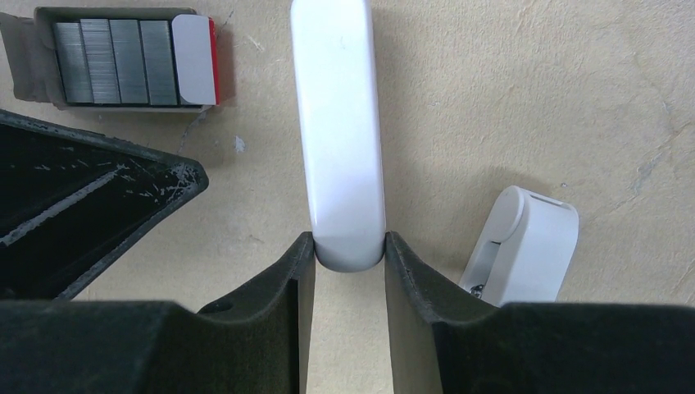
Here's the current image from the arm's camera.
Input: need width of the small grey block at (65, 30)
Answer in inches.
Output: 0.5 inches or so.
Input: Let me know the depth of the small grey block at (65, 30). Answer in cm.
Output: The depth is 15.0 centimeters.
